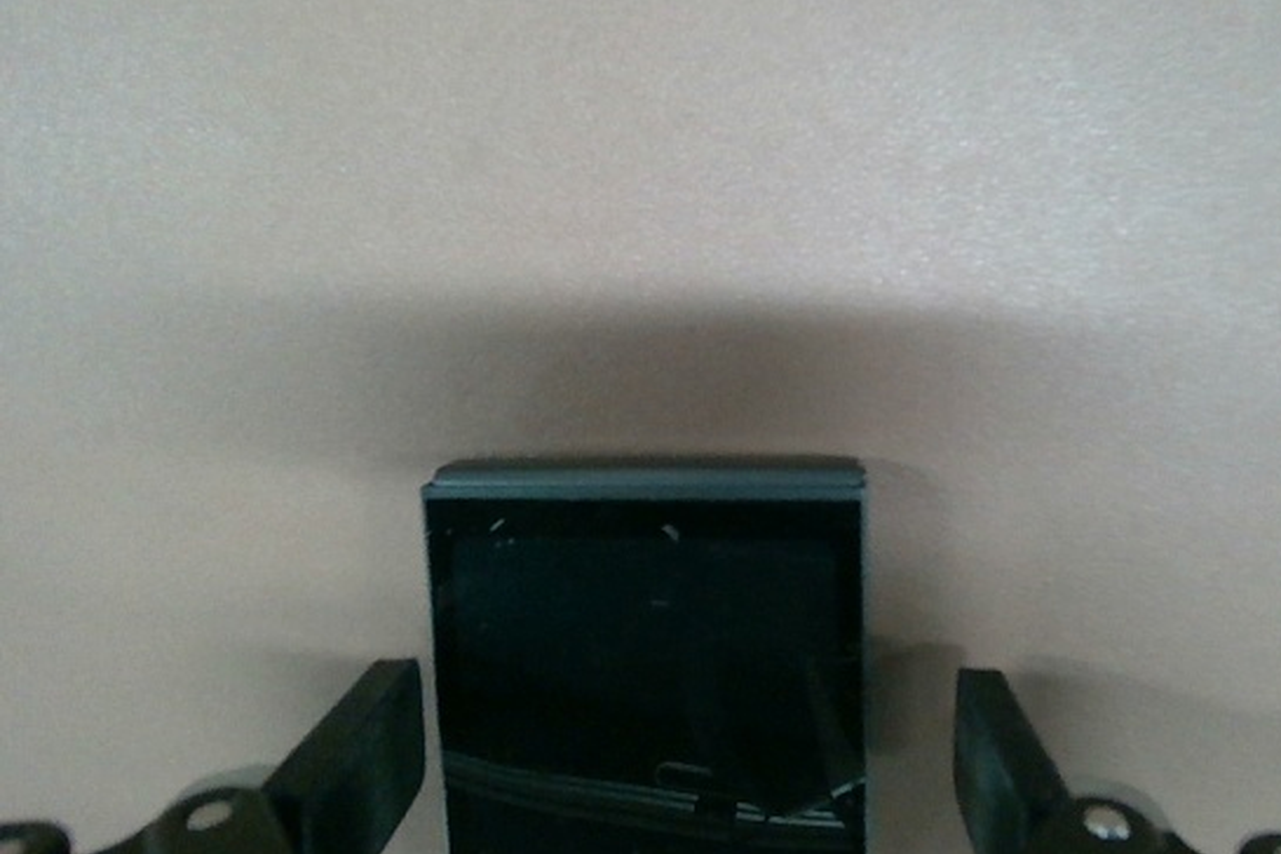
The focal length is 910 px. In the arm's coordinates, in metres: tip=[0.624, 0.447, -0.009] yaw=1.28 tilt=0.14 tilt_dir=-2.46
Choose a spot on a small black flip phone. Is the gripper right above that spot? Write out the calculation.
Small black flip phone: at (646, 681)
Going straight down, the gripper lands at: (697, 686)
Offset right in the picture: about -0.005 m
Offset up in the picture: about 0.009 m
Picture right, in the arm's axes = (cos(yaw), sin(yaw)) = (cos(1.28), sin(1.28)) = (0.287, 0.958)
Picture up, in the arm's axes = (-sin(yaw), cos(yaw)) = (-0.958, 0.287)
Move = offset right * picture right + offset up * picture up = -0.005 * (0.287, 0.958) + 0.009 * (-0.958, 0.287) = (-0.010, -0.002) m
New position = tip + move = (0.624, 0.447) + (-0.010, -0.002) = (0.614, 0.445) m
Distance to move = sqrt((-0.010)^2 + (-0.002)^2) = 0.010 m
Lined up (within 0.02 m)? 0.010 < 0.02, so yes
